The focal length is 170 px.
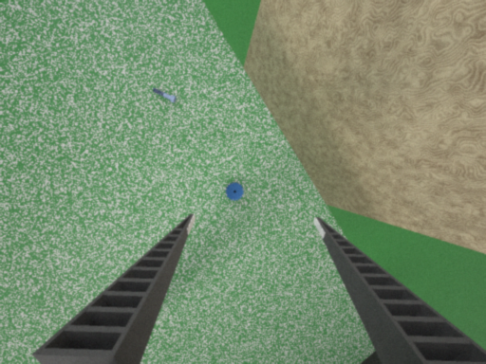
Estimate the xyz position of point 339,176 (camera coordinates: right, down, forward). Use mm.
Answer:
(505, -32, 903)

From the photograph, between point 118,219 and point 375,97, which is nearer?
point 118,219

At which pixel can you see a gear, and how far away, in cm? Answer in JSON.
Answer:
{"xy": [237, 191], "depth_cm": 35.2}

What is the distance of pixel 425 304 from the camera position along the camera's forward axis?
0.258 ft

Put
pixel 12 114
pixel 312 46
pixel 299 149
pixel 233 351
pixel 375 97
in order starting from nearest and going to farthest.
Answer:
pixel 12 114 → pixel 233 351 → pixel 375 97 → pixel 312 46 → pixel 299 149

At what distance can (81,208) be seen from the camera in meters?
0.327

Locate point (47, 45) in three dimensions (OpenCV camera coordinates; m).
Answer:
(-0.341, -0.240, 0.301)

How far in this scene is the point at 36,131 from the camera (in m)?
0.307

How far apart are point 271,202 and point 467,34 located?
1.535 feet

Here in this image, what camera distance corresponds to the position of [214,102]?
350 millimetres

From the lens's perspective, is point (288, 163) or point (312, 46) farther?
point (312, 46)

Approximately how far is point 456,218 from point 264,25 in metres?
0.970

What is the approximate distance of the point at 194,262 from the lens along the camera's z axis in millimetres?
366

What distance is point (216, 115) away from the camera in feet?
1.157

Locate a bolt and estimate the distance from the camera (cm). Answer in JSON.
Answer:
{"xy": [164, 95], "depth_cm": 32.6}

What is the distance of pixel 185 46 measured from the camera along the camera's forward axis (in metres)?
0.335

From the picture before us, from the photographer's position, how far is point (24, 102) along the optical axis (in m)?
0.302

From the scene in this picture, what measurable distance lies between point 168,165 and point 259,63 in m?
0.860

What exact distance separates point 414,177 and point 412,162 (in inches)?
2.36
